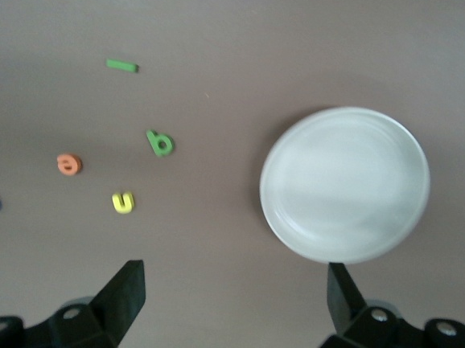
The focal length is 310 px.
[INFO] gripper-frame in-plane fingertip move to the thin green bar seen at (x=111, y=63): 15.2cm left; 14.2cm up
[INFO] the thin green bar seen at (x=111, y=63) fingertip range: 28.8cm
